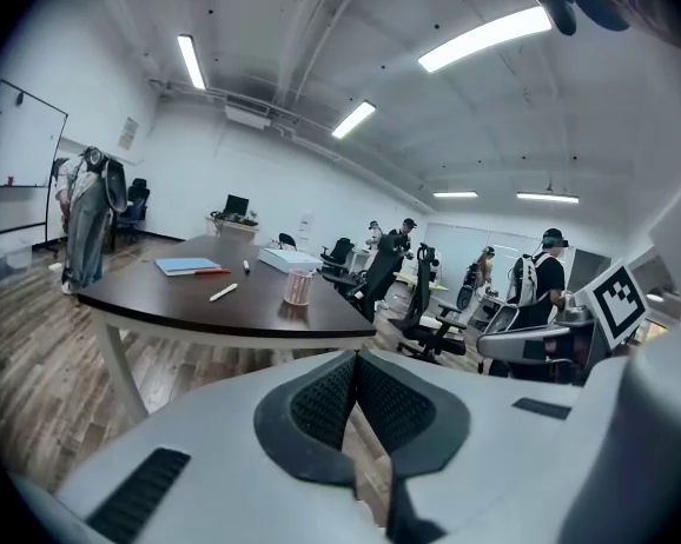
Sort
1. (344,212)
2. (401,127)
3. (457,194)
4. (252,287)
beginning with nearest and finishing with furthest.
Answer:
(252,287), (401,127), (457,194), (344,212)

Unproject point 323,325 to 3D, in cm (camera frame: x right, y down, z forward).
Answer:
(-4.8, 15.0, 48.7)

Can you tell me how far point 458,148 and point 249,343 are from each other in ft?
15.872

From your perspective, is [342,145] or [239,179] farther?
[342,145]

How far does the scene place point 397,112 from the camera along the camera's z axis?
2.632 m

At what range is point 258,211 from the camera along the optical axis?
3.722m

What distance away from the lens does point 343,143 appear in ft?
12.326

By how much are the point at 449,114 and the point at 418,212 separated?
3.513 metres

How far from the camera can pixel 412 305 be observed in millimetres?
1539

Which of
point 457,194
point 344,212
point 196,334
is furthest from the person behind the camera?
point 344,212

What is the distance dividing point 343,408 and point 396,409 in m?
0.032

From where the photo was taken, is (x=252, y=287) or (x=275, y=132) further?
(x=275, y=132)

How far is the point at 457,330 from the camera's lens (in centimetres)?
133.4

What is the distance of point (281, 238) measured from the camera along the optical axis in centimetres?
322.9

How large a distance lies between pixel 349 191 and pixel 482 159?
11.215 feet

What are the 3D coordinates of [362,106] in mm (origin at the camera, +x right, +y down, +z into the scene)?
(262, -2286, 1878)

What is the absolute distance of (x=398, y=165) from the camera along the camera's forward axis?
431.3 cm

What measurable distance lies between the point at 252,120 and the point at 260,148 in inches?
25.94

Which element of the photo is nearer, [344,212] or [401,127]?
[401,127]

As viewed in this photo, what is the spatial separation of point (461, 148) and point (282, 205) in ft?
14.190

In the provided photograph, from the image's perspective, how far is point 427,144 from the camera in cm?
328.1

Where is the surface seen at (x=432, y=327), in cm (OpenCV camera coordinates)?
(76.7, 47.9, 134.6)

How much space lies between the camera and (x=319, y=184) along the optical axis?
411.7cm
